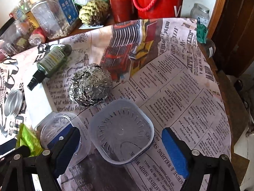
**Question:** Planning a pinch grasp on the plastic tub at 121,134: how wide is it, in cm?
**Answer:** To fit around the plastic tub at 121,134, the fingers should spread 7.6 cm.

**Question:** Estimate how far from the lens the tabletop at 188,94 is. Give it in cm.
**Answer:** The distance from the camera to the tabletop at 188,94 is 14.6 cm.

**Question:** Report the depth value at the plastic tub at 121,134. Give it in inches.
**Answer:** The plastic tub at 121,134 sits 5.5 in from the camera.

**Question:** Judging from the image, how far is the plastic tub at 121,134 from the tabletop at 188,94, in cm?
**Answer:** The plastic tub at 121,134 and the tabletop at 188,94 are 11.0 cm apart.

